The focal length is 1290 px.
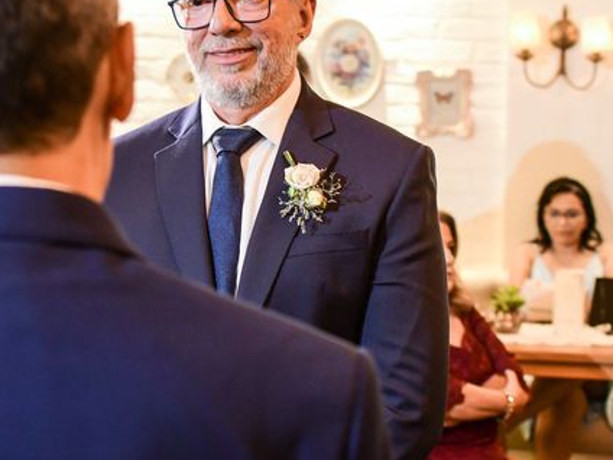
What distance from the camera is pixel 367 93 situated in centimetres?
680

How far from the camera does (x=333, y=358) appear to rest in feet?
2.72

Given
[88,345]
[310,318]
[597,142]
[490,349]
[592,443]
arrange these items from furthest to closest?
[597,142]
[592,443]
[490,349]
[310,318]
[88,345]

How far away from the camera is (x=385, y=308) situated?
6.14 feet

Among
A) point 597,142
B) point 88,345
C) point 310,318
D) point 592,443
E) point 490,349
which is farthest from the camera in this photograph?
point 597,142

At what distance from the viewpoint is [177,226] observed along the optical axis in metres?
1.90

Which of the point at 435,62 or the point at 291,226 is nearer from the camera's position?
the point at 291,226

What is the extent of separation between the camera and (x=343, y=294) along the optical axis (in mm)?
1851

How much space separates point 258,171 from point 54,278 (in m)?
1.17

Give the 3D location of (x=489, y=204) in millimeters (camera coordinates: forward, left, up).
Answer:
(6809, -956, 133)

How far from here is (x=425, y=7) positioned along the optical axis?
676 centimetres

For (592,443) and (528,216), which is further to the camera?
(528,216)

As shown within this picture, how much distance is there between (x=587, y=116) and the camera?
6580mm

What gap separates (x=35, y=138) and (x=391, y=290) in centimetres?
110

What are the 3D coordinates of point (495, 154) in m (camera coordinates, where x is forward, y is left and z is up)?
(6.80, -0.98, 0.40)

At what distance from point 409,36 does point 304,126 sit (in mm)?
4899

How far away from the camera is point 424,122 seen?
6.80 meters

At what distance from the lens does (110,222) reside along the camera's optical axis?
853 millimetres

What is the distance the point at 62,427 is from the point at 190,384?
81 millimetres

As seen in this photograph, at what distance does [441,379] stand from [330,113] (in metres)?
0.44

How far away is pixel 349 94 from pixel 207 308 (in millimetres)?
6068

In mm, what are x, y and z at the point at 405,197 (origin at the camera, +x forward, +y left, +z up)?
(1900, -145, 48)

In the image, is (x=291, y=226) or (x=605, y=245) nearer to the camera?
(x=291, y=226)
